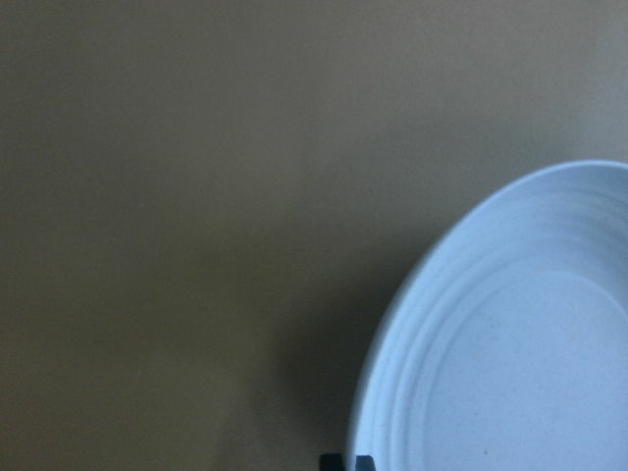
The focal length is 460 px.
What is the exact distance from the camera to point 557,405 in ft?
0.728

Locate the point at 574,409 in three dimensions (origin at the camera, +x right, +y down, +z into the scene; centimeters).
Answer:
(12.8, 8.5, 22.5)

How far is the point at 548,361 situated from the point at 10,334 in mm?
244

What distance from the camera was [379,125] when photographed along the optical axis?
0.749ft

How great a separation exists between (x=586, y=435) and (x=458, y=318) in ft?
0.317

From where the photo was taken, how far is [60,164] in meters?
0.197

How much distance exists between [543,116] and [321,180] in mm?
130

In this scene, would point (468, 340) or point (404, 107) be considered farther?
point (404, 107)

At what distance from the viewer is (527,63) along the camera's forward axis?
0.248 metres

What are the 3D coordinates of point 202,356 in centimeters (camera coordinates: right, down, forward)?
(-5.1, 5.4, 20.7)

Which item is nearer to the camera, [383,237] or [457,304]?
[457,304]

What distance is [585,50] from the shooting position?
0.255m

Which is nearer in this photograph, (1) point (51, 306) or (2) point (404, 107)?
(1) point (51, 306)

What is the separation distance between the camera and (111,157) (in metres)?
0.201

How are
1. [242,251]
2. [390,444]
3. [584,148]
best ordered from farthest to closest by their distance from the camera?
[584,148]
[242,251]
[390,444]

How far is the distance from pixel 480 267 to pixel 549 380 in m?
0.070

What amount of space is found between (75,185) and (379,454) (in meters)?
0.172

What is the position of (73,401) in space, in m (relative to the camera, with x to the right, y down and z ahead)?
(-0.104, 0.070, 0.196)

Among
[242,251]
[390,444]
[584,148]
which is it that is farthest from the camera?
[584,148]

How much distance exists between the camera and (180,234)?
20.7 centimetres

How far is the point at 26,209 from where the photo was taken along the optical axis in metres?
0.194

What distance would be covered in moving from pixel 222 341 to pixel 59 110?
0.124 m

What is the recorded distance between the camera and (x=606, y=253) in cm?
22.7
